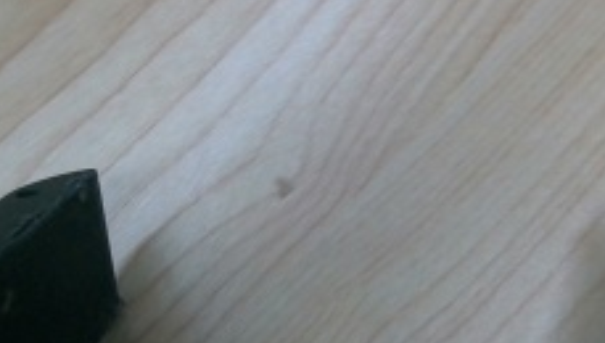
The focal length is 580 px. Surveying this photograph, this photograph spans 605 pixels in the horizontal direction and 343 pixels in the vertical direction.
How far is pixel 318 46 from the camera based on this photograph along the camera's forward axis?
0.125 meters

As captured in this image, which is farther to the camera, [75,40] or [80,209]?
[75,40]

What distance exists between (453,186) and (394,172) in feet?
0.038

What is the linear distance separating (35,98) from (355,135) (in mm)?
67

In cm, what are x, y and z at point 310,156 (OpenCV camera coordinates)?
(0.2, -0.3, 11.5)

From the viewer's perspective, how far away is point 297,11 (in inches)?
5.19

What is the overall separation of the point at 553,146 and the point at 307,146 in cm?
4.9

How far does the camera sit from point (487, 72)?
0.121 m

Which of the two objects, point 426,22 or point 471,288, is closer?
point 471,288

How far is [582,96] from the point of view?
117mm

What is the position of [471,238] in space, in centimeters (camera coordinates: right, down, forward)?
(3.2, 1.3, 10.6)

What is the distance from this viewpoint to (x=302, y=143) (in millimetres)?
116

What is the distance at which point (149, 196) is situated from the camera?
0.372 feet

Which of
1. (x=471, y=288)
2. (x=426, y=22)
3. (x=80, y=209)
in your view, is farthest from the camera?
(x=426, y=22)

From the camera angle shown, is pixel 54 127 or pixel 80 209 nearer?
pixel 80 209

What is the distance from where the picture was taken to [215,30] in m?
0.129

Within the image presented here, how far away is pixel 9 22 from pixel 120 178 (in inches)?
1.87

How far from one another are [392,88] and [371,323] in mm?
49

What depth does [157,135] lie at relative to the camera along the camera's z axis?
4.67 inches

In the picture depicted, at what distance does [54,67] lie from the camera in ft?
0.417

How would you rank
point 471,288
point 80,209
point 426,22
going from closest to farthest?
point 80,209 < point 471,288 < point 426,22

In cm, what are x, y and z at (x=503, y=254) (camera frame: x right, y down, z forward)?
(3.8, 1.6, 10.4)
